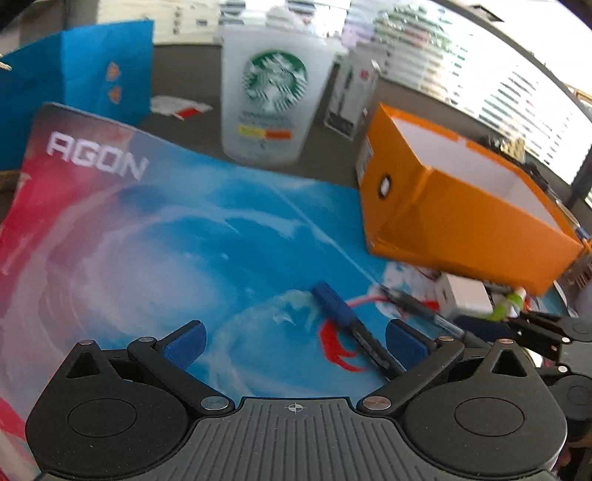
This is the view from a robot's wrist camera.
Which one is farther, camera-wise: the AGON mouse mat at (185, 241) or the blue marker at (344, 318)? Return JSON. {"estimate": "AGON mouse mat"}
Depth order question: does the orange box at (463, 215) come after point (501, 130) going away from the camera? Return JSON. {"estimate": false}
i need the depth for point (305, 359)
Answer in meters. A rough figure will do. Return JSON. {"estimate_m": 0.17}
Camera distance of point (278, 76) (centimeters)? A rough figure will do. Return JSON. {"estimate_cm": 24}
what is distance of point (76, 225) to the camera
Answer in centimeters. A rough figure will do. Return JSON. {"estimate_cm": 20}
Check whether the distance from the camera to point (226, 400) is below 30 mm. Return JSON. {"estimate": false}
